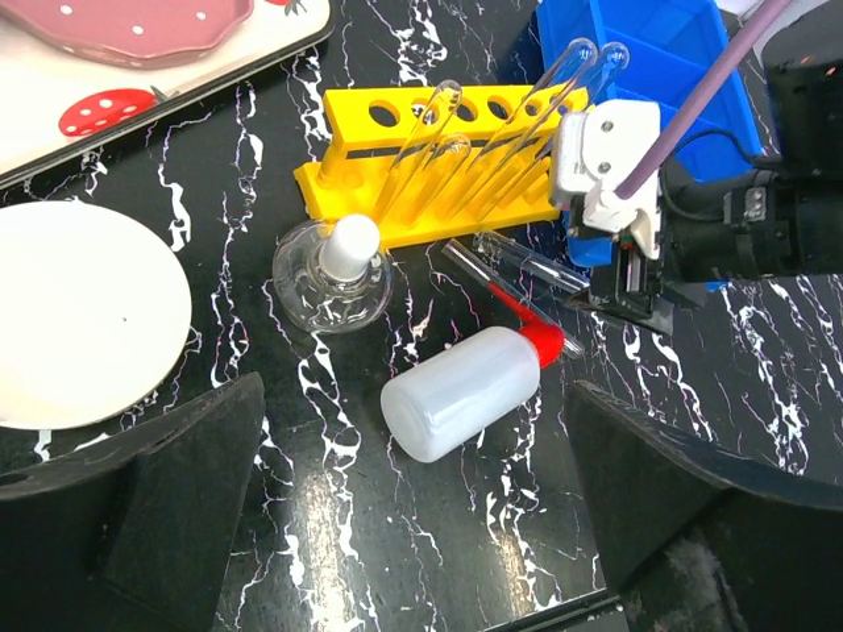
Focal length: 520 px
how far the flask at (331, 274) from gripper fingers
a. 30.5 cm b. 9.6 cm c. 17.1 cm d. 5.4 cm
c. 17.1 cm

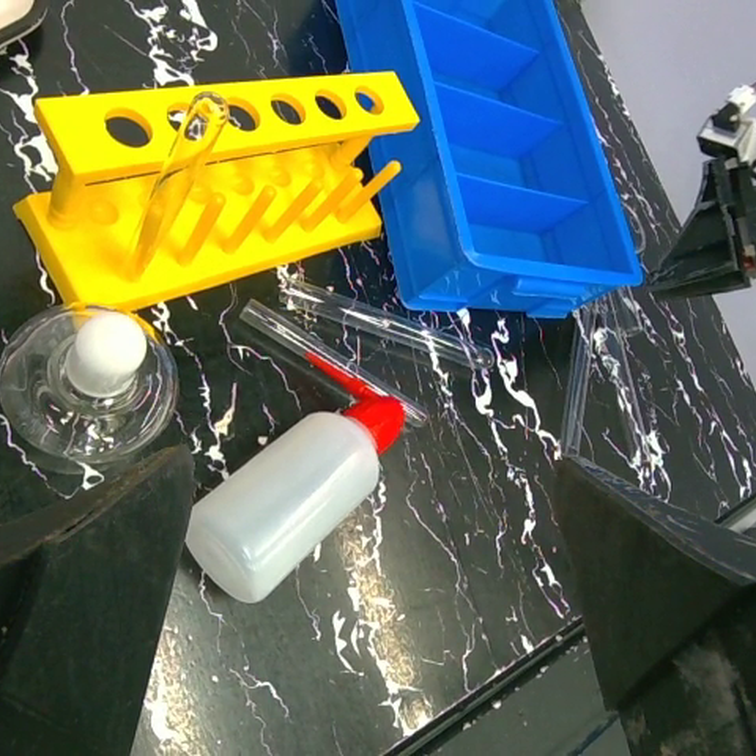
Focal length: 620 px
how far the bottle at (289, 504) from gripper fingers
a. 49.4 cm b. 83.0 cm c. 29.4 cm d. 17.5 cm
d. 17.5 cm

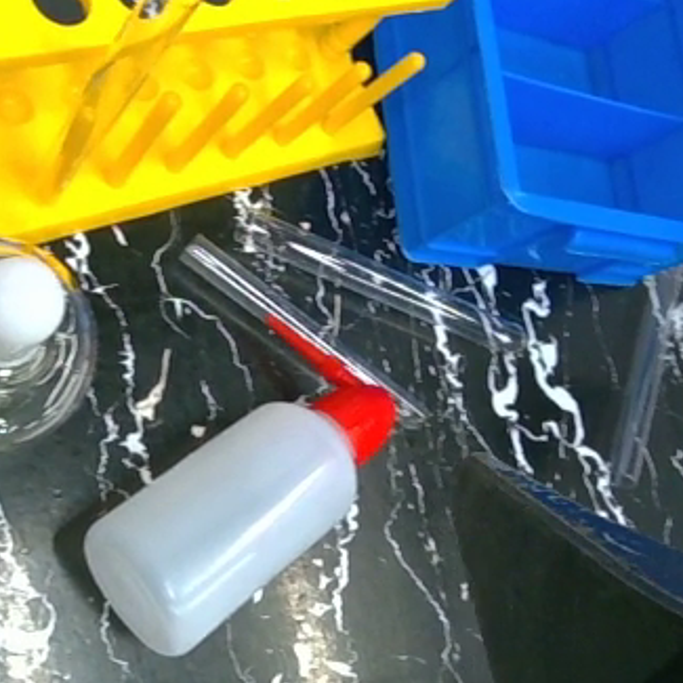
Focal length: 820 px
how far the bottle at (223, 524) from gripper fingers
a. 15.9 cm b. 24.8 cm c. 10.3 cm
a. 15.9 cm

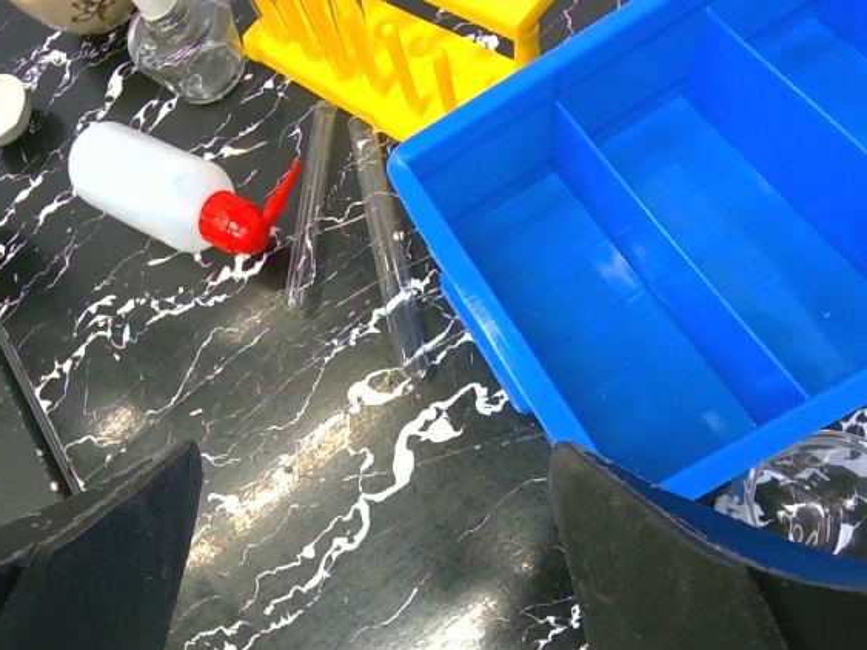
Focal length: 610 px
how far the translucent white squeeze bottle at (136, 162) from gripper fingers
a. 31.3 cm b. 12.0 cm c. 19.4 cm d. 50.6 cm
a. 31.3 cm

